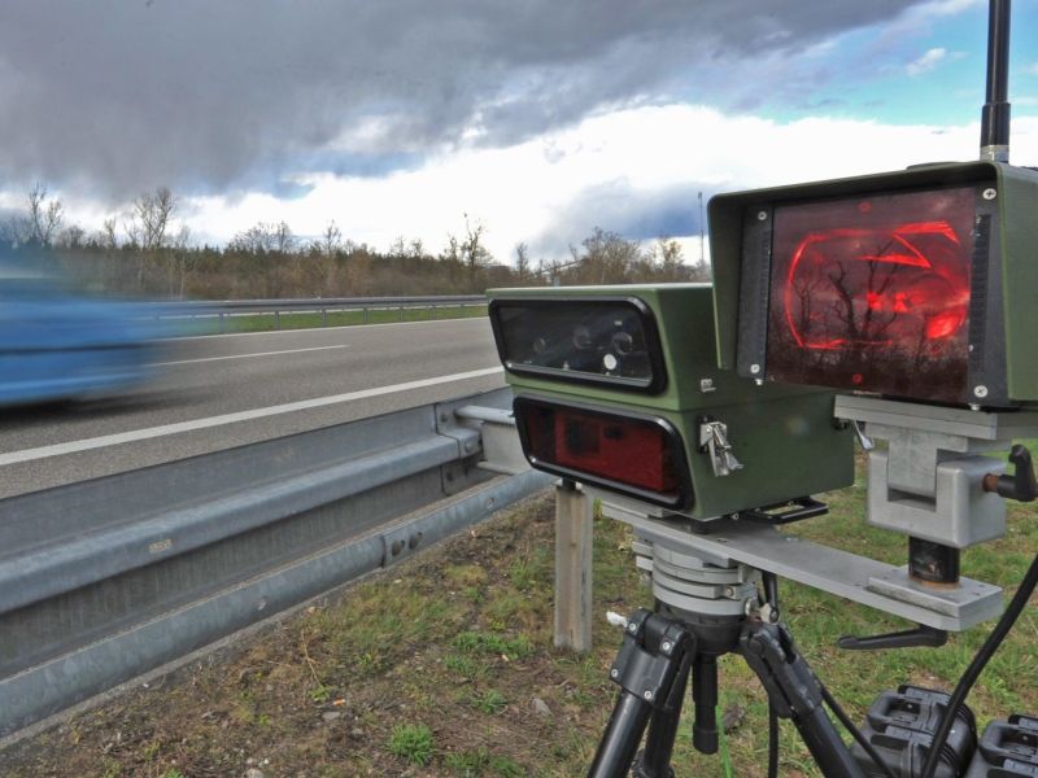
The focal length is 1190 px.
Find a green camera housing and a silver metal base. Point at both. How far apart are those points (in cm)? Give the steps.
Green camera housing: pixel (659, 398), depth ≈ 110.9 cm
Silver metal base: pixel (821, 568), depth ≈ 109.3 cm
Gap in the image plane ≈ 21.4 cm
Depth gap = 110.9 − 109.3 = 1.6 cm
Straight-line distance = √(gap in the image plane² + depth gap²) = √(21.4² + 1.6²) = 21.5 cm
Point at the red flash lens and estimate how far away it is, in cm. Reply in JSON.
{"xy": [873, 293], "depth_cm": 105.7}
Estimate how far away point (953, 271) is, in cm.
104.0
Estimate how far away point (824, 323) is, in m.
1.070
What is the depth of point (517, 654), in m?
1.493
